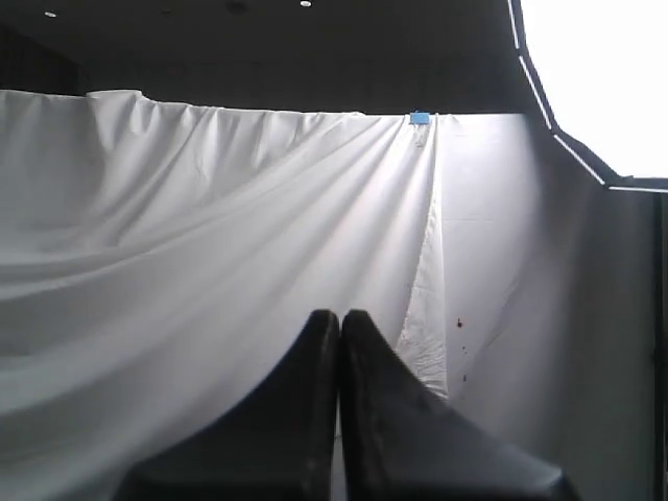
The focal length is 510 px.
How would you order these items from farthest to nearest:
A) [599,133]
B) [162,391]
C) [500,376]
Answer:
[162,391] > [500,376] > [599,133]

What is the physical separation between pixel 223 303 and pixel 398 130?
0.646 m

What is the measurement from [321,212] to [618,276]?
74.2cm

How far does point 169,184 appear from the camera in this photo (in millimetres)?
1391

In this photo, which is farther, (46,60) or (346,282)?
(46,60)

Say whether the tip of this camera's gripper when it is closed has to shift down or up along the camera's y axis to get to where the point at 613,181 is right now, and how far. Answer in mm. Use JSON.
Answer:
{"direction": "up", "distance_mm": 133}

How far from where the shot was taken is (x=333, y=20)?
399.6 cm

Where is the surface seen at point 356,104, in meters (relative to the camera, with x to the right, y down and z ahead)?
(0.203, -1.092, 4.520)

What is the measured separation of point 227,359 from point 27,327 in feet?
1.861

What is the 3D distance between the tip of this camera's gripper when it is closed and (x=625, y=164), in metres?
1.080

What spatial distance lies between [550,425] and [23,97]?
1664 millimetres

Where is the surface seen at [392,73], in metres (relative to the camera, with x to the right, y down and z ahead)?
(0.518, -1.352, 4.482)

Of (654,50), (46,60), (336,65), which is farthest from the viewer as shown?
(46,60)

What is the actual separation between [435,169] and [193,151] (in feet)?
2.142

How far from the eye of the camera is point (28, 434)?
141.1 cm

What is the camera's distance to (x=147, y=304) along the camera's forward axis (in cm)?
138.4

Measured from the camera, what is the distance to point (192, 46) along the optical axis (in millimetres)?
4675

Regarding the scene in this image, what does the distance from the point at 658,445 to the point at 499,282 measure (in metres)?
0.512

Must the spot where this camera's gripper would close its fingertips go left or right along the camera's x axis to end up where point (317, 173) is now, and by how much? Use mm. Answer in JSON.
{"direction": "left", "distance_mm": 43}

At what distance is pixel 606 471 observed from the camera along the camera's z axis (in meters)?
1.227

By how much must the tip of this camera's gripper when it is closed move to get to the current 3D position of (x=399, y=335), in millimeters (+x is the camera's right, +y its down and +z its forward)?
(163, 232, 1165)

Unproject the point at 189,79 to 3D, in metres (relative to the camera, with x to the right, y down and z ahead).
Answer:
(-1.365, -1.418, 4.906)

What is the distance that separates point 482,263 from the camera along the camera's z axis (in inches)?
51.23

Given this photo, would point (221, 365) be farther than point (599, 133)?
Yes

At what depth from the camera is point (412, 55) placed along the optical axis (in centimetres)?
438.3

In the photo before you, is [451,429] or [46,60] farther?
[46,60]

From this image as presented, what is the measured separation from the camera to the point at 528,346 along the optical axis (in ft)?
4.183
